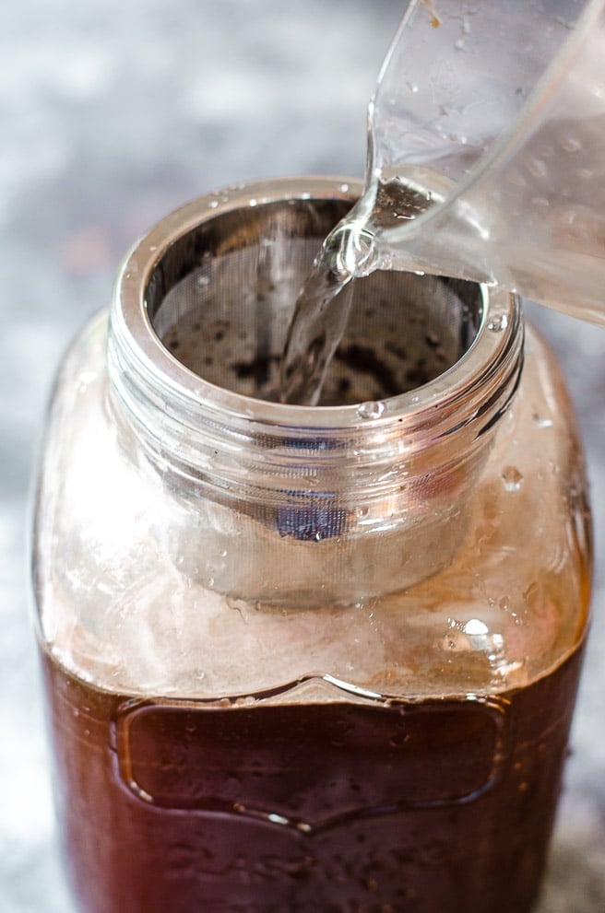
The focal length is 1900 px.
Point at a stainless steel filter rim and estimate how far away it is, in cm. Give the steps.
Position in the image: (194, 390)
Edge pixels: (119, 282), (512, 368)
Span in pixels = sqrt((512 - 119)**2 + (368 - 282)**2) = 402 px
Real span ~ 8.9 cm
Depth = focal length * real span / span in pixels = 1900 * 8.9 / 402 = 42.1 cm
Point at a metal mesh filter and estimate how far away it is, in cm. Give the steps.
Position in the image: (261, 290)
Edge pixels: (153, 279), (471, 340)
Span in pixels = sqrt((471 - 153)**2 + (340 - 279)**2) = 324 px
Real span ~ 8.1 cm
Depth = focal length * real span / span in pixels = 1900 * 8.1 / 324 = 47.5 cm
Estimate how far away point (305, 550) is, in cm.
42.0
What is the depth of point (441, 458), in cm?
41.3
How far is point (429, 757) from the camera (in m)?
0.44
